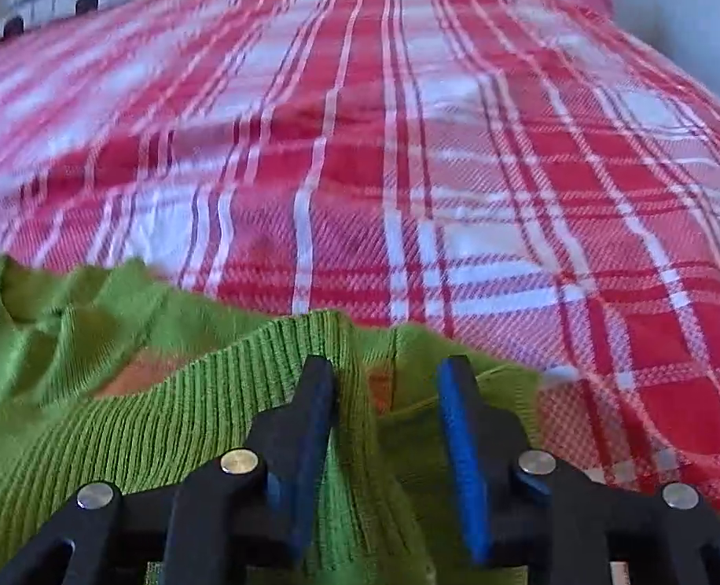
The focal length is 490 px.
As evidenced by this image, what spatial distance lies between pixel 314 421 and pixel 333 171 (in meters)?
0.191

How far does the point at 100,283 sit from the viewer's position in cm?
21.6

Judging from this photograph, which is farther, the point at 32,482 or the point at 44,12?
the point at 44,12

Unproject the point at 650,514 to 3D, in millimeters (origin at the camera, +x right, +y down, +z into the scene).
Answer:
(46, 37, 62)

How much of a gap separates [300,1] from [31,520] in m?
0.738

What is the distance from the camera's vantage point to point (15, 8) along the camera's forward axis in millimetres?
1008

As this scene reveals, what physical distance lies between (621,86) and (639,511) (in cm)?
39.5

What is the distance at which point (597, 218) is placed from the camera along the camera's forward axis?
0.221 meters

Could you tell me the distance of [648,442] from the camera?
136 mm

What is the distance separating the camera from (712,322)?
167mm

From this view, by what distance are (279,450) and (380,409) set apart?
2.84 inches

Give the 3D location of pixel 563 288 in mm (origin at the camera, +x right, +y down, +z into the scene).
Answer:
(83, 0, 184)

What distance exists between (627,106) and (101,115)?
45.2cm

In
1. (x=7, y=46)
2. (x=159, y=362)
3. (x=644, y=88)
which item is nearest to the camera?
(x=159, y=362)

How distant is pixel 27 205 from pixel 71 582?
1.029 ft

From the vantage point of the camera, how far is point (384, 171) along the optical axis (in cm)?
25.8

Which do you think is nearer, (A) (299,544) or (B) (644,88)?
(A) (299,544)

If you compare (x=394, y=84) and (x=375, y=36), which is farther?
(x=375, y=36)

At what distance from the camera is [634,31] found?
1.435 meters

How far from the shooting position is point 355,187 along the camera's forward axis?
25.0 centimetres

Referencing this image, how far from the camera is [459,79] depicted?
34.3 cm

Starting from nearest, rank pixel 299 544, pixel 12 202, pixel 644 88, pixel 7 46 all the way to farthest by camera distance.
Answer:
1. pixel 299 544
2. pixel 12 202
3. pixel 644 88
4. pixel 7 46

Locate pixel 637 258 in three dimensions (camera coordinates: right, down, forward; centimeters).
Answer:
(12.8, -1.3, 19.8)
